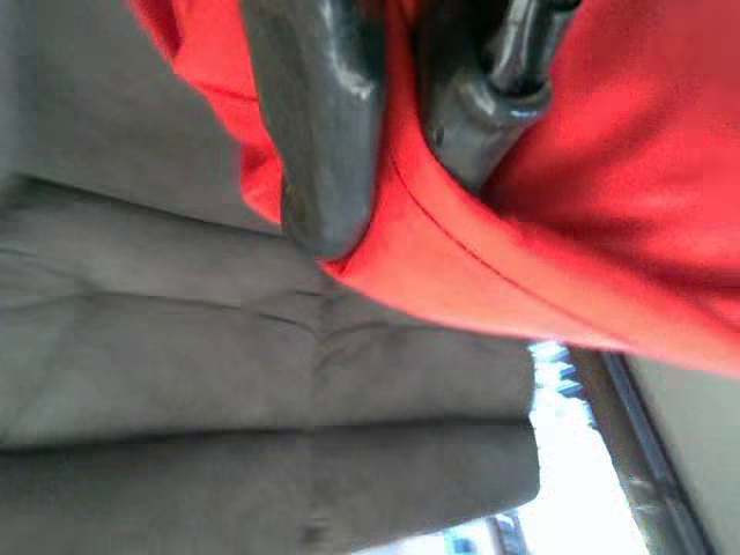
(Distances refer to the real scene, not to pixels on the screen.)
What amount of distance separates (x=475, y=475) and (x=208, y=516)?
541 mm

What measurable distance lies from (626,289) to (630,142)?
2.8 cm

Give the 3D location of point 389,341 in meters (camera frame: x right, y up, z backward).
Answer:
(0.032, -0.129, -0.909)

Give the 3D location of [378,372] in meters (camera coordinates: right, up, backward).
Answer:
(0.011, -0.187, -0.892)

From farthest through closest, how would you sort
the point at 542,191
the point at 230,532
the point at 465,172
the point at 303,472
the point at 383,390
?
the point at 383,390, the point at 303,472, the point at 230,532, the point at 542,191, the point at 465,172

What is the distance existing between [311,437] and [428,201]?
31.88 inches

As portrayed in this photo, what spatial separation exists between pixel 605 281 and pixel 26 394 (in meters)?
0.689

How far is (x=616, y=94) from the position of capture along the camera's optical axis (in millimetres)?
81

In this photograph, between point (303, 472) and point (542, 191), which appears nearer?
point (542, 191)

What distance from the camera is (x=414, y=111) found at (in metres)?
0.061

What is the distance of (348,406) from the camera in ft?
2.829

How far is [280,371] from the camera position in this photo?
2.563 ft

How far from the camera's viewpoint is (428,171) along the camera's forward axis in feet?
0.204

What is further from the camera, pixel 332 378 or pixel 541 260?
pixel 332 378

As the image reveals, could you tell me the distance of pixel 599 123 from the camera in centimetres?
8.2

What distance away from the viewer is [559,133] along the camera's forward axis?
0.271 feet

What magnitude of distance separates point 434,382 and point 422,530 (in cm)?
27.9

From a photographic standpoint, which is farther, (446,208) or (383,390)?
(383,390)

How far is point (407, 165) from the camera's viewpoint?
2.46 inches

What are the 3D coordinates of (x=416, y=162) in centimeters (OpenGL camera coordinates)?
(0.6, 1.6, -6.2)

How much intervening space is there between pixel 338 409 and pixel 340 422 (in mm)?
25

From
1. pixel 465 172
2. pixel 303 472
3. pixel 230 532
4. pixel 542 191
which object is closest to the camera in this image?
pixel 465 172

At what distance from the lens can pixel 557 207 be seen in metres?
0.082
